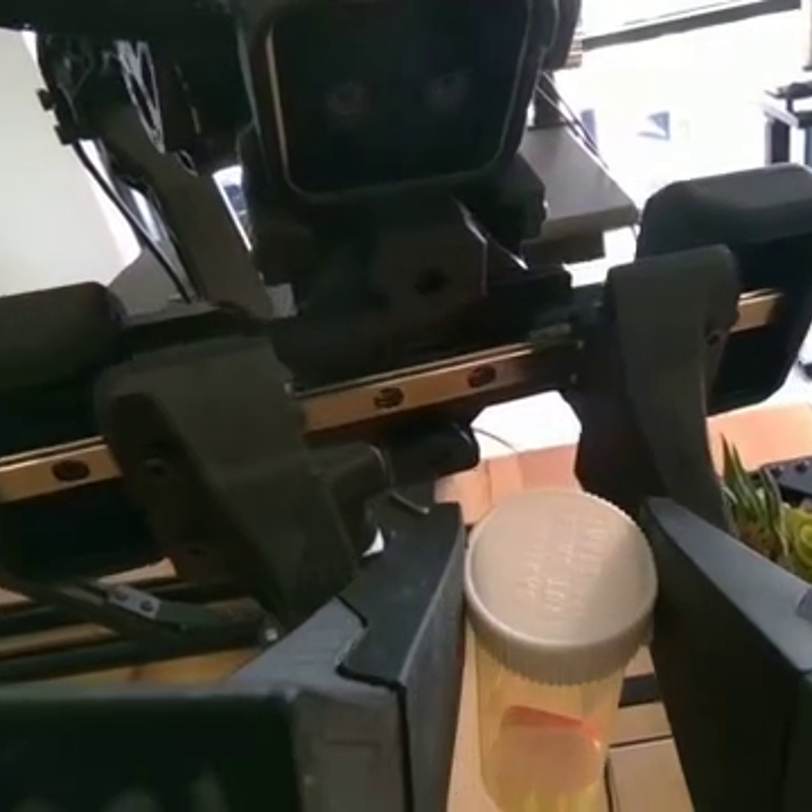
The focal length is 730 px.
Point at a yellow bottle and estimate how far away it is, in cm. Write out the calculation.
Pixel: (558, 643)
Opposite edges: (474, 649), (637, 649)
Size in the image = 637 − 474 = 163 px
Physical size ≈ 2.1 cm
Depth = focal length × physical size ÷ size in the image = 730 × 2.1 ÷ 163 = 9.4 cm
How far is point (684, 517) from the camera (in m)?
0.100
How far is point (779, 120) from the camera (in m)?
2.004
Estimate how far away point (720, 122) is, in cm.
323.4
